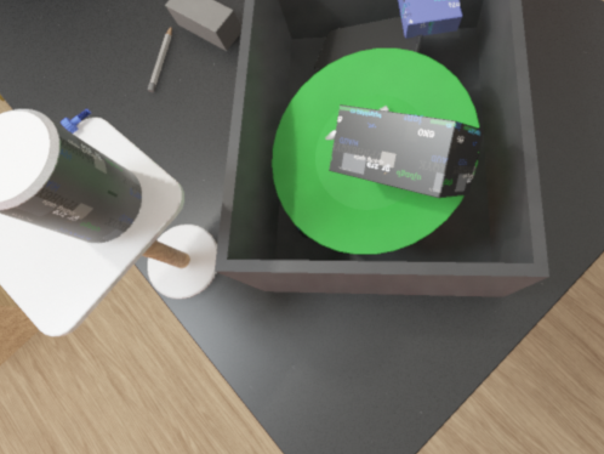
How far is the pencil near <160, 61> to the can near <49, 179>, in m? Just the number.
Answer:
0.474
Range to the box near <406, 151>, in m? Just the number.
Answer:
0.369
I want to know how far the can near <49, 179> is from the camera. Answer in m. Just the number.
Answer:
0.300
whats closer to the camera the pencil near <160, 61> or pixel <368, 38>
Answer:
pixel <368, 38>
is pixel <478, 117> further away than 1.4 m from cam
Answer:
nope
Estimate the camera's range to pixel <184, 243>. Answer in m. Just the number.
Answer:
0.619
